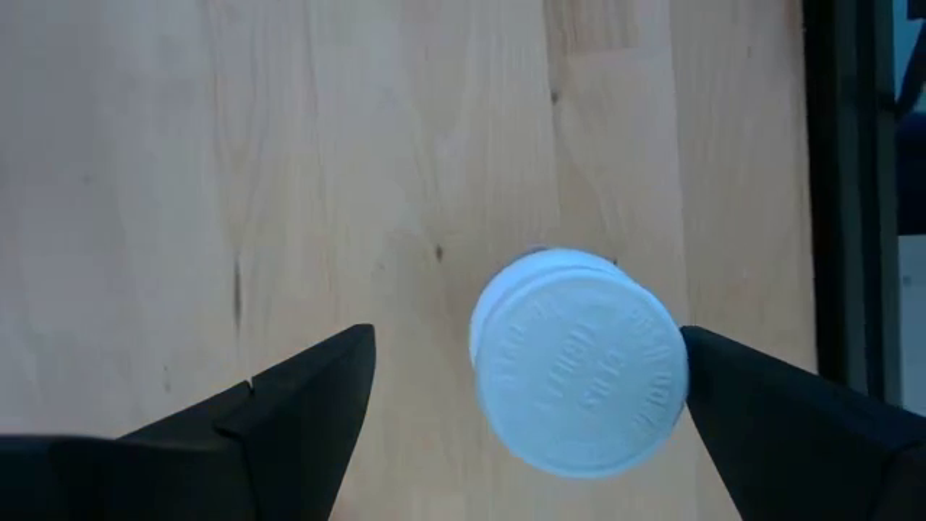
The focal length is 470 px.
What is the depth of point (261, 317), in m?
0.20
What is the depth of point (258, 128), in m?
0.20
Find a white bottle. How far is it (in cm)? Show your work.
Location: (582, 379)
Opposite edges: (472, 363), (687, 363)
Size in pixels = 687 - 472 = 215 px
True size ≈ 4.3 cm
Distance from the camera = focal length * true size / size in pixels = 470 * 4.3 / 215 = 9.4 cm
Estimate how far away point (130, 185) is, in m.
0.20
